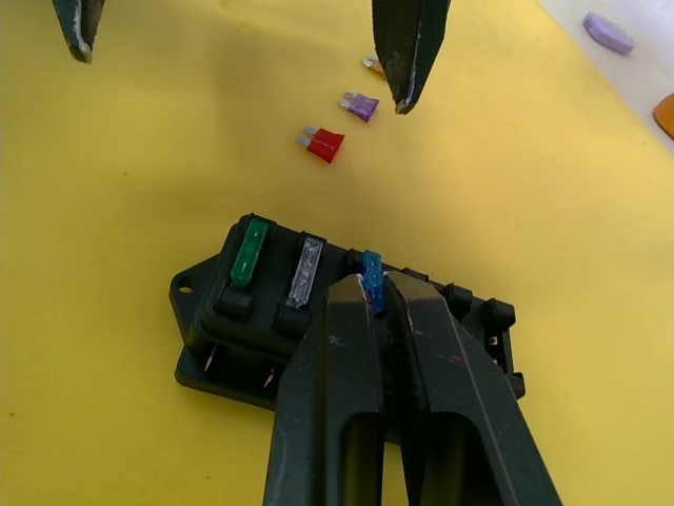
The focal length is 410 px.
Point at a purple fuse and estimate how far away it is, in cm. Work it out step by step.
Position in the image: (360, 104)
Edge pixels: (343, 96), (374, 112)
Size in the image = sqrt((374 - 343)^2 + (112 - 96)^2) = 35 px
Actual size: about 1.9 cm
Depth = focal length * actual size / size in the image = 410 * 1.9 / 35 = 22.3 cm
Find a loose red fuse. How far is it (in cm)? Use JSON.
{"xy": [323, 143], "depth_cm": 19.1}
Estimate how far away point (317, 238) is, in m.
0.129
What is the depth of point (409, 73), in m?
0.104
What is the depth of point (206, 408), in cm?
12.0
